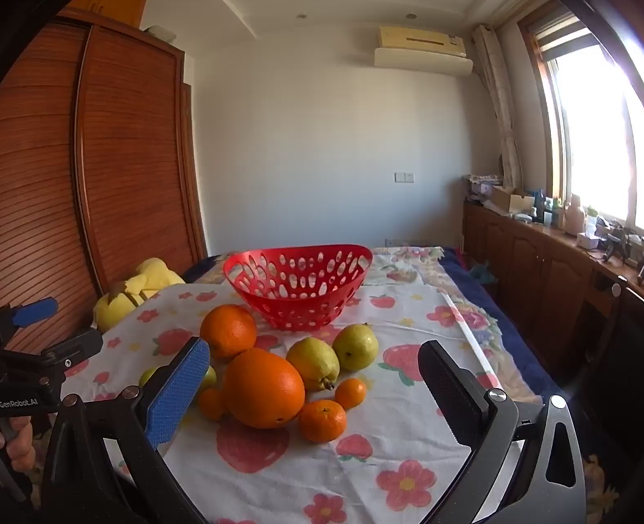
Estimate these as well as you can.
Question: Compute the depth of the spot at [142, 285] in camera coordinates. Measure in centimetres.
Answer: 68.4 cm.

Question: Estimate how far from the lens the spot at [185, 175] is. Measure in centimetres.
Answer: 124.4 cm.

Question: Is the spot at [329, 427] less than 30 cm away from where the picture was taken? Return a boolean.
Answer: True

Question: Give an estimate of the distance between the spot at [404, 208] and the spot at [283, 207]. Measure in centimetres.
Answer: 109.2 cm.

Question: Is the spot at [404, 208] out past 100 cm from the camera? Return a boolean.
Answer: True

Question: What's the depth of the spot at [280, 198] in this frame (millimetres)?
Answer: 2234 mm.

